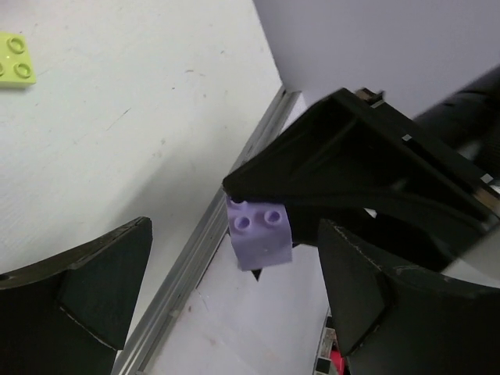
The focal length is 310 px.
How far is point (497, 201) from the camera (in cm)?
13.1
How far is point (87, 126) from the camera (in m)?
0.262
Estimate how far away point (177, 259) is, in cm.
35.0
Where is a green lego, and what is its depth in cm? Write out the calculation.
Location: (16, 69)
Edge pixels: (17, 35), (17, 87)
Size in pixels = 87 - 35 = 52 px
Actual size: about 3.3 cm
Distance from the camera = focal length * actual size / size in pixels = 310 * 3.3 / 52 = 19.7 cm
